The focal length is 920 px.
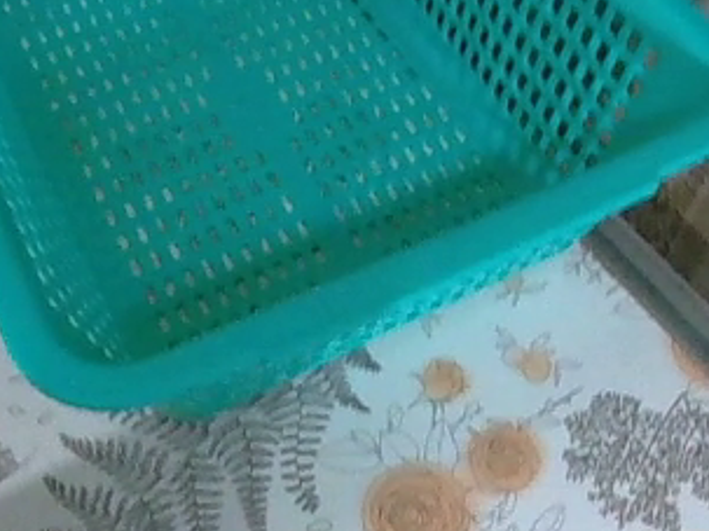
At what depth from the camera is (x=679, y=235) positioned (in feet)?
1.442

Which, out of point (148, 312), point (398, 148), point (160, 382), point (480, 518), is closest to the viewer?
point (160, 382)

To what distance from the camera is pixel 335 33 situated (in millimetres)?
470

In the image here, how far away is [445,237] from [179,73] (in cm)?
22.7

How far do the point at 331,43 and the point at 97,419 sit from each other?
22.4 cm

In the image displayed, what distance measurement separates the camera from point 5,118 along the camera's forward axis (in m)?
0.393

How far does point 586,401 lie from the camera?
14.28 inches

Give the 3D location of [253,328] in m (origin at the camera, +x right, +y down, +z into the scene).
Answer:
(-0.029, 0.018, 0.259)

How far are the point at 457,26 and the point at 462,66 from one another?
19mm

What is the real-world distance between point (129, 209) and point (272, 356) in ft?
0.581

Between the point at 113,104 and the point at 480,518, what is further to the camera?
the point at 113,104

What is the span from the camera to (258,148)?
428 mm

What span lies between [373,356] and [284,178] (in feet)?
0.322

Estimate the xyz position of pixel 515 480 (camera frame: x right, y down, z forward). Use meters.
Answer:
(0.061, 0.082, 0.343)

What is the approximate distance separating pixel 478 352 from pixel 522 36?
0.469 feet

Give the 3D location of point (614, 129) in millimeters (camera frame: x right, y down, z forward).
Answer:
(105, -54, 371)

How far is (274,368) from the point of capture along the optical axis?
1.082 ft

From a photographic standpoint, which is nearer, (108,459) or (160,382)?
(160,382)

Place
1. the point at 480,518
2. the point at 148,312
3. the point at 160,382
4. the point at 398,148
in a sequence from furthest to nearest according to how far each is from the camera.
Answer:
1. the point at 398,148
2. the point at 148,312
3. the point at 480,518
4. the point at 160,382

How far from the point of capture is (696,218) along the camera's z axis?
425 millimetres

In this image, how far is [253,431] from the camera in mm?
352

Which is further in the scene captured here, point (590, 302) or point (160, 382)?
point (590, 302)

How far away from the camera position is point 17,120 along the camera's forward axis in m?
0.419
